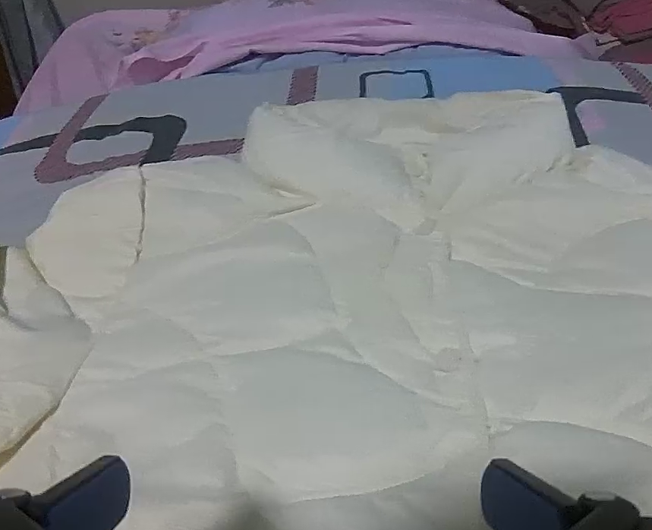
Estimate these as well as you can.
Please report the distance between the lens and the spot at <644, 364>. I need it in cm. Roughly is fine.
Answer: approx. 23 centimetres
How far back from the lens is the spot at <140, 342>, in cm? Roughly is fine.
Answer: approx. 28 centimetres
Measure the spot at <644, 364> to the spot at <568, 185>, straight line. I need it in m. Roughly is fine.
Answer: approx. 0.13 metres
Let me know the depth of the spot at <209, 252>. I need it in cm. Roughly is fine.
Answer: approx. 32 centimetres
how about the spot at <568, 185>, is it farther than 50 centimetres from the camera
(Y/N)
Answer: N
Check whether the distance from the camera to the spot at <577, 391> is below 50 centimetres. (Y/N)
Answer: Y
